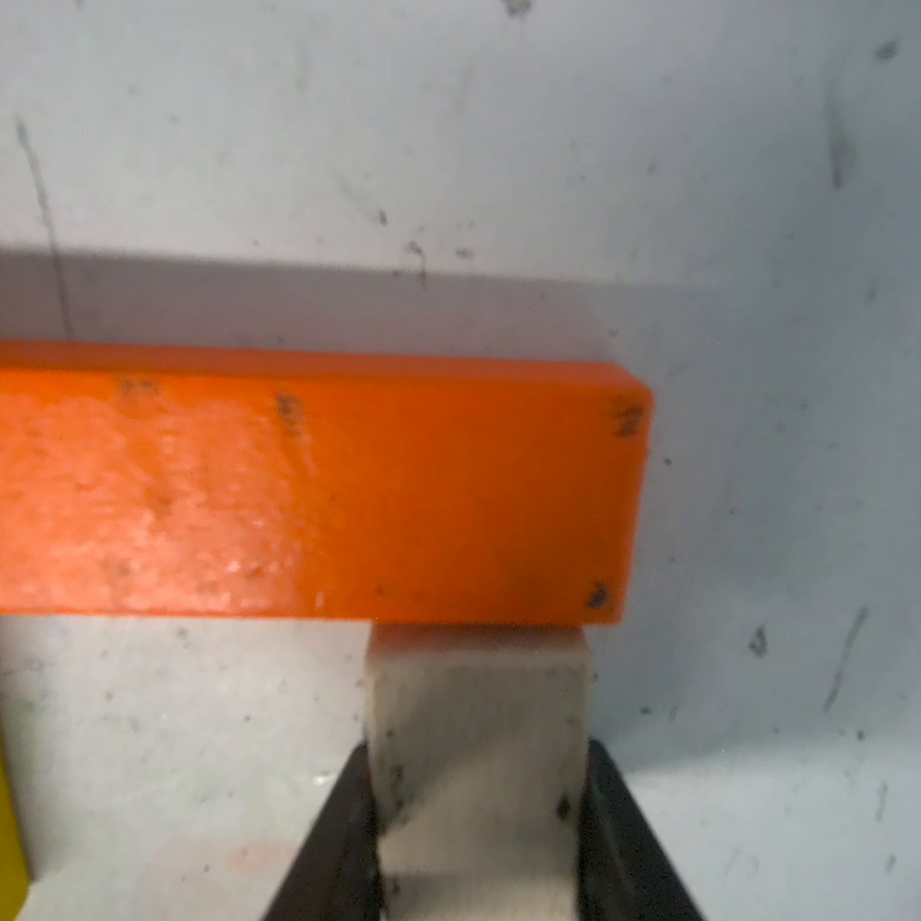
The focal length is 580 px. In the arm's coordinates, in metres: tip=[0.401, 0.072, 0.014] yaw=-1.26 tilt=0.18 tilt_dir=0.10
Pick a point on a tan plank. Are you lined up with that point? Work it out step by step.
Tan plank: at (479, 707)
Going straight down, the gripper lands at: (465, 765)
Error right in the picture: about 0.000 m
Error up in the picture: about 0.024 m
Picture right, in the arm's axes = (cos(yaw), sin(yaw)) = (cos(-1.26), sin(-1.26)) = (0.306, -0.952)
Picture up, in the arm's axes = (-sin(yaw), cos(yaw)) = (0.952, 0.306)
Move = error right * picture right + error up * picture up = 0.000 * (0.306, -0.952) + 0.024 * (0.952, 0.306) = (0.023, 0.007) m
Goal = tip + move = (0.401, 0.072) + (0.023, 0.007) = (0.424, 0.079) m
Length of the move = sqrt(0.023^2 + 0.007^2) = 0.024 m
Lined up (within 0.02 m)? 0.024 >= 0.02, so no
